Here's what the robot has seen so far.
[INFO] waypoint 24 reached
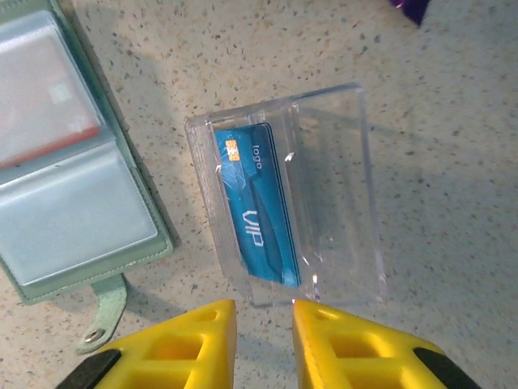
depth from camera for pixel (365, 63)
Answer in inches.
In camera coordinates, pixel (365, 63) has a depth of 7.3 inches.

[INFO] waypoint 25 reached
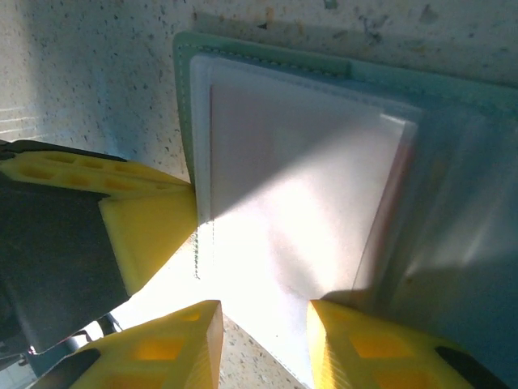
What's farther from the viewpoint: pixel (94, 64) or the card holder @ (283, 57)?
Comparing the card holder @ (283, 57) and pixel (94, 64), the more distant object is pixel (94, 64).

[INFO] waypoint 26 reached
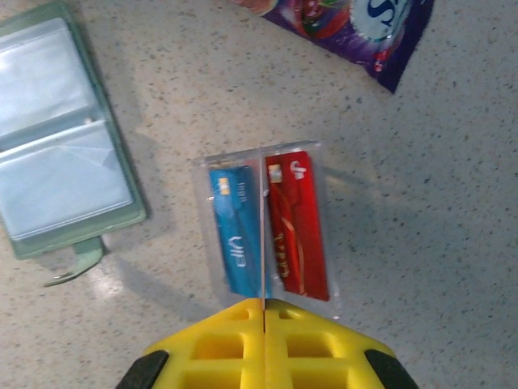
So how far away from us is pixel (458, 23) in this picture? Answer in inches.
The camera depth at pixel (458, 23) is 8.7 inches.

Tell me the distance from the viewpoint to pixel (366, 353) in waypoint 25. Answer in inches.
Pixel (366, 353) in waypoint 25 has a depth from the camera of 2.7 inches.

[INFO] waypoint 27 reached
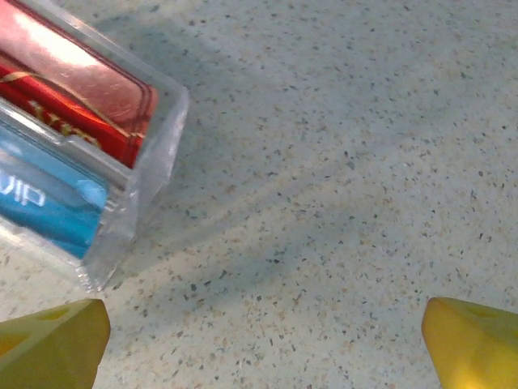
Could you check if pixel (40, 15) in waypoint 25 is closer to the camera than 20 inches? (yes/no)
yes

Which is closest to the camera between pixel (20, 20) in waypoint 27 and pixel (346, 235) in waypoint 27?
For pixel (20, 20) in waypoint 27 versus pixel (346, 235) in waypoint 27, closer to the camera is pixel (20, 20) in waypoint 27.

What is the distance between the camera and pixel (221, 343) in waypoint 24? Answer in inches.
Pixel (221, 343) in waypoint 24 has a depth from the camera of 2.6 inches.

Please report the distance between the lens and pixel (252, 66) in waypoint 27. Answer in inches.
Pixel (252, 66) in waypoint 27 lies at roughly 7.0 inches from the camera.

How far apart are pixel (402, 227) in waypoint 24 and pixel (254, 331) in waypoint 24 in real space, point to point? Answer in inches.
The distance of pixel (402, 227) in waypoint 24 from pixel (254, 331) in waypoint 24 is about 5.0 inches.

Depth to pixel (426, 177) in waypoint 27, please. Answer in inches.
Pixel (426, 177) in waypoint 27 lies at roughly 7.5 inches from the camera.

